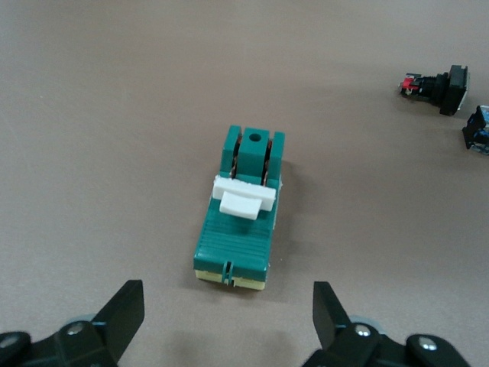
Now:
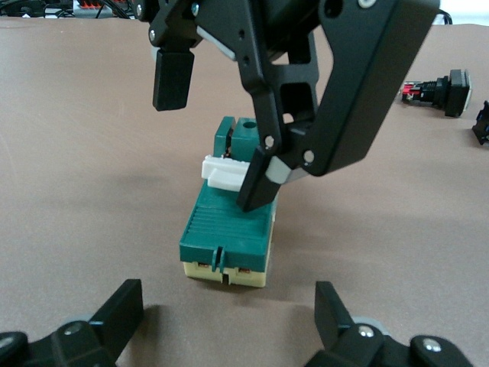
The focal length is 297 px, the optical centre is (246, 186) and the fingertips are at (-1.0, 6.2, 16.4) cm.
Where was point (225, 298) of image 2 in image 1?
[230, 299]
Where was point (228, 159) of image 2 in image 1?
[237, 180]
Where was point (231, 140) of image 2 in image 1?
[238, 153]
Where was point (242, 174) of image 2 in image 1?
[250, 199]
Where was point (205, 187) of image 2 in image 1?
[214, 202]
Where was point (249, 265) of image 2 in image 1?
[252, 276]
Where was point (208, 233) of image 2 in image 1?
[218, 247]
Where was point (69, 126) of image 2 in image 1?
[73, 112]
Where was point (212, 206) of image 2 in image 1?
[220, 220]
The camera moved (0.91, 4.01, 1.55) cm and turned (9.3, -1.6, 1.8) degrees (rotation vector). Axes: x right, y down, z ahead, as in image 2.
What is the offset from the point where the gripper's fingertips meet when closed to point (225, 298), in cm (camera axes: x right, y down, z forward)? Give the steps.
Match in image 1: (230, 299)
Lens distortion: small
Without the rotation = (230, 299) rotated by (-9.3, 1.6, -1.8) degrees = (242, 359)
Parallax in y = 359 - 298 = 61 px
Pixels from centre = 359 - 186 = 173 px
Depth = (focal length * move down - pixels from centre * move ahead) / parallax = (297 * 4.01 - 173 * 1.55) / 61 = (1190.97 - 268.15) / 61 = 922.82 / 61 = 15.1 cm
Right of the camera = (x - centre x) * depth / focal length = (225 - 246) * 15.1 / 297 = -1.1 cm
Down from the camera = (y - centre y) * depth / focal length = (298 - 186) * 15.1 / 297 = 5.7 cm
Offset = (right, down, depth) - fingertips = (-1.1, 5.7, 15.1) - (-1.0, 6.2, 16.4) = (-0.1, -0.5, -1.3) cm
Between the fingers? yes
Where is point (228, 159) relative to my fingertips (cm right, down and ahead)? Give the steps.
Match in image 1: (237, 180)
Lens distortion: small
Without the rotation = (237, 180) rotated by (-9.3, 1.6, -1.8) degrees = (246, 229)
Parallax in y = 229 - 159 = 70 px
Pixels from centre = 229 - 186 = 43 px
Depth = (focal length * move down - pixels from centre * move ahead) / parallax = (297 * 4.01 - 43 * 1.55) / 70 = (1190.97 - 66.65) / 70 = 1124.32 / 70 = 16.1 cm
Right of the camera = (x - centre x) * depth / focal length = (228 - 246) * 16.1 / 297 = -1.0 cm
Down from the camera = (y - centre y) * depth / focal length = (159 - 186) * 16.1 / 297 = -1.5 cm
Offset = (right, down, depth) - fingertips = (-1.0, -1.5, 16.1) - (-1.0, 6.2, 16.4) = (0.0, -7.7, -0.3) cm
Between the fingers? no
